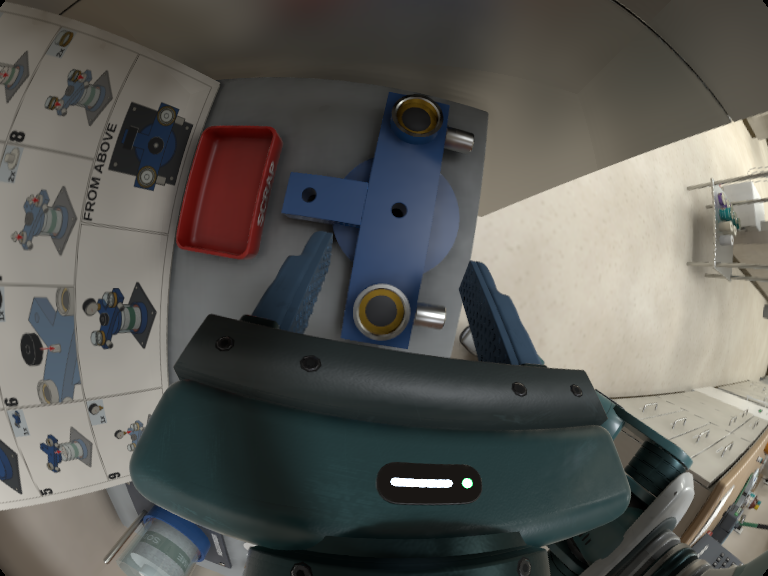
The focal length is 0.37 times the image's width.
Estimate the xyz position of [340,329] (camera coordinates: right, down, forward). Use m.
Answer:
(-0.036, 0.034, 0.232)

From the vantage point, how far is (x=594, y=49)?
11.4 cm

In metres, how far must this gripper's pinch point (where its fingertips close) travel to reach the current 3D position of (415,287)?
0.055

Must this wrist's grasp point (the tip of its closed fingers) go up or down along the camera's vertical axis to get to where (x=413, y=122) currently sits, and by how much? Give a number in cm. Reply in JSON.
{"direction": "up", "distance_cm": 10.8}

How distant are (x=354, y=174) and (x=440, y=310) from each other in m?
0.123

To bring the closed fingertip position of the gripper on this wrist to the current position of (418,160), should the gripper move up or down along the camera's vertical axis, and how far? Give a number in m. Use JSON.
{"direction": "up", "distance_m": 0.080}

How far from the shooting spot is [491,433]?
52 mm

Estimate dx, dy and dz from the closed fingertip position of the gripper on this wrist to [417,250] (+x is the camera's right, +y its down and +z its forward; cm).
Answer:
(1.6, -1.3, 5.0)

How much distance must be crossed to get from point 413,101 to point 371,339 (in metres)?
0.182

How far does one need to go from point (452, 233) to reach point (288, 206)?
0.414ft

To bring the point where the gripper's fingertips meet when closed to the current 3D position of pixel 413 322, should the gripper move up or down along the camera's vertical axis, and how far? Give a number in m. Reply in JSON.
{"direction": "down", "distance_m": 0.039}

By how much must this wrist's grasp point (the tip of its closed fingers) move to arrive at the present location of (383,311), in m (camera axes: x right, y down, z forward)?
(-0.009, 0.030, 0.044)

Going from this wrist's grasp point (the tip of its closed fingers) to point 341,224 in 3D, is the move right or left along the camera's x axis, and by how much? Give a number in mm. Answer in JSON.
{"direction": "left", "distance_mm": 40}

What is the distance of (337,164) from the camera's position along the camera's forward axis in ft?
0.727

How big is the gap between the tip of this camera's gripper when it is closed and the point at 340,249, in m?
0.088

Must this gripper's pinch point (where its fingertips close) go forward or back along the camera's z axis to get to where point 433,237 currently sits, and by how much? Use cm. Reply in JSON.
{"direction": "forward", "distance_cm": 6.6}

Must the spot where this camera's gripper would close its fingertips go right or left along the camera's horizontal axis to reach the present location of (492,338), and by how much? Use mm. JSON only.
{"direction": "right", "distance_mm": 34}

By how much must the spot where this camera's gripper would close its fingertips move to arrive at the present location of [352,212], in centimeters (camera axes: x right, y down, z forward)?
(-3.0, -4.0, 4.5)

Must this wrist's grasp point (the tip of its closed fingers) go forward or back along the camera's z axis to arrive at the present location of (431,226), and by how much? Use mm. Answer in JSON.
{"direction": "forward", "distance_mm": 65}

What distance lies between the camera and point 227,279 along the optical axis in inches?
8.80
